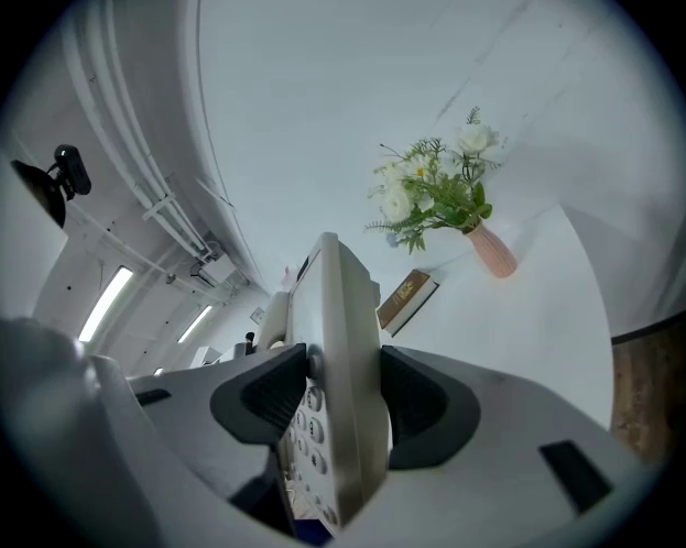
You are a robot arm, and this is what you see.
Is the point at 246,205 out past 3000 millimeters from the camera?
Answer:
no
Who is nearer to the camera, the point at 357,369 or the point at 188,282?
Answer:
the point at 357,369
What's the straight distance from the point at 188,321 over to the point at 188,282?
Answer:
1728 millimeters
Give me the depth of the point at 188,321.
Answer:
3590 millimeters
